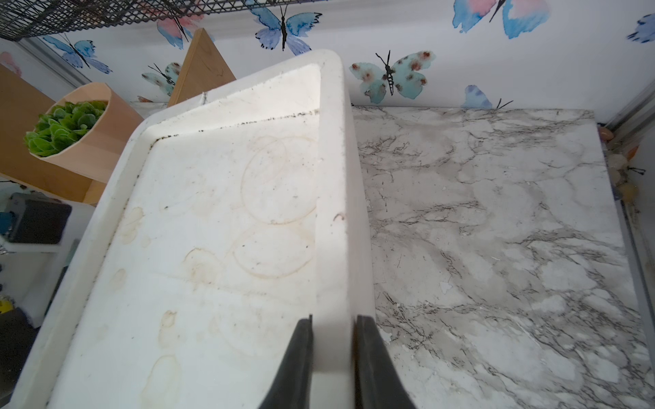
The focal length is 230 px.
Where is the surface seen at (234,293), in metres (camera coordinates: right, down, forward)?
(-0.050, 0.045, 0.122)

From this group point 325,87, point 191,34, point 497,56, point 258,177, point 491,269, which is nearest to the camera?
point 325,87

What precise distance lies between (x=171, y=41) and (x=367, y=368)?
0.64 m

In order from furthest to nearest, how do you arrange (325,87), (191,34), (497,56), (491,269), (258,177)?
(191,34), (497,56), (491,269), (258,177), (325,87)

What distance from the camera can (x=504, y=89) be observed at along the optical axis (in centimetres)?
38.6

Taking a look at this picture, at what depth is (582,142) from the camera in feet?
1.17

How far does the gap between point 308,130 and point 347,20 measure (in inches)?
12.25

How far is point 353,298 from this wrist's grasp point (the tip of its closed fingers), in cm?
2.1

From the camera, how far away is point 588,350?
0.870 ft

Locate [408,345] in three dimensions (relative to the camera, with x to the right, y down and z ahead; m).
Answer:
(0.107, 0.176, 0.304)

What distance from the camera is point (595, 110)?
370mm

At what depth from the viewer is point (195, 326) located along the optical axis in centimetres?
12.1

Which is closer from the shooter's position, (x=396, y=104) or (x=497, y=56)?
(x=497, y=56)

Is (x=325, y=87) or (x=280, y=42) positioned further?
(x=280, y=42)

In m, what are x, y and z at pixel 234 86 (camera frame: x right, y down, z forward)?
(-0.063, -0.073, 0.154)

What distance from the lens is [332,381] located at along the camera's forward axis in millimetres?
75

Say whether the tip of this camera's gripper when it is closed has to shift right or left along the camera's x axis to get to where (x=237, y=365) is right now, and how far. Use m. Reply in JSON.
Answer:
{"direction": "left", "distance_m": 0.048}

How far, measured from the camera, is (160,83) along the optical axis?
0.59 meters

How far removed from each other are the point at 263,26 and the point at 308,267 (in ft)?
1.37

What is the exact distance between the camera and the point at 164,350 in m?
0.12

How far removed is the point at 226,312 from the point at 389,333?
0.864ft

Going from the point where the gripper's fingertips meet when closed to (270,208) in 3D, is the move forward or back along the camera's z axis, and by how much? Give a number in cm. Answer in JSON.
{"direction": "forward", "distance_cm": 4.1}

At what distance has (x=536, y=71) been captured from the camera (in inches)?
13.74

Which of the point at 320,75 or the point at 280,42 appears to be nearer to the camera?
the point at 320,75

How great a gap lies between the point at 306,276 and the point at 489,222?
13.32 inches

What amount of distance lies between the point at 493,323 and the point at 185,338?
1.131 ft

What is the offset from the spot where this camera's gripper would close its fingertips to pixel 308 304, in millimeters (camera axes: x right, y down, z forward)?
(-14, -6, 15)
